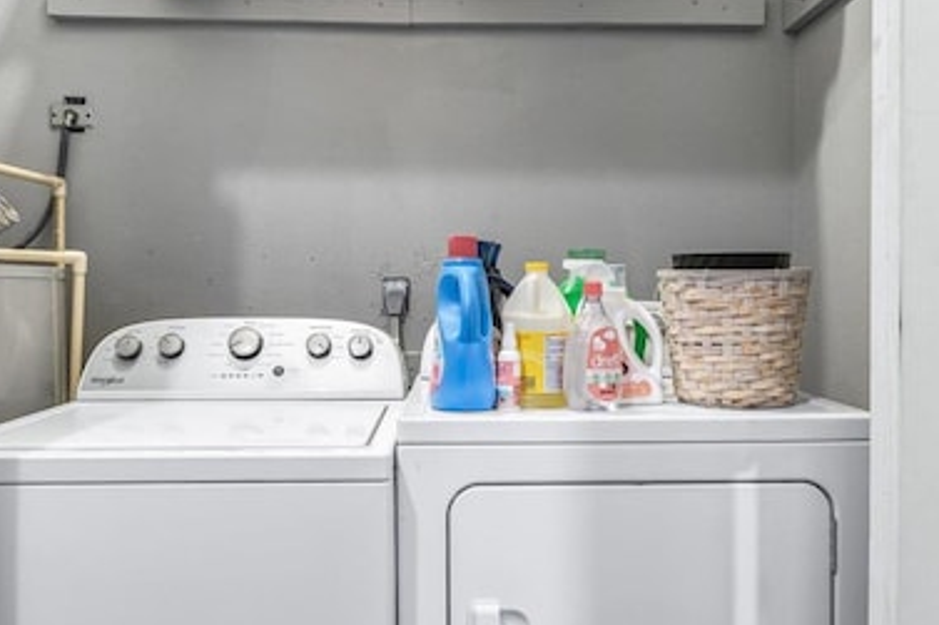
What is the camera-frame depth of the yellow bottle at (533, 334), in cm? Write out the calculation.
Edge pixels: (538, 260), (538, 409)
Real size parallel to the image plane ≈ 25.0 cm
Apparent size = 409 - 260 = 149 px
Focal length ≈ 860 px
Distance from the camera = focal length * real size / apparent size = 860 * 25.0 / 149 = 144.3 cm
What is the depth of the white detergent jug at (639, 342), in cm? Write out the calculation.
Edge pixels: (622, 265), (643, 403)
Real size parallel to the image plane ≈ 24.0 cm
Apparent size = sqrt((643 - 622)^2 + (403 - 265)^2) = 140 px
Distance from the camera = focal length * real size / apparent size = 860 * 24.0 / 140 = 147.4 cm
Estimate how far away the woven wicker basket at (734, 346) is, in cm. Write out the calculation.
Edge pixels: (661, 318), (806, 318)
Real size parallel to the image plane ≈ 23.7 cm
Apparent size = 806 - 661 = 145 px
Distance from the camera = focal length * real size / apparent size = 860 * 23.7 / 145 = 140.6 cm
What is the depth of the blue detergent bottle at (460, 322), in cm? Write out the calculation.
Edge pixels: (464, 236), (463, 412)
Real size parallel to the image plane ≈ 28.2 cm
Apparent size = sqrt((464 - 463)^2 + (412 - 236)^2) = 176 px
Distance from the camera = focal length * real size / apparent size = 860 * 28.2 / 176 = 137.8 cm
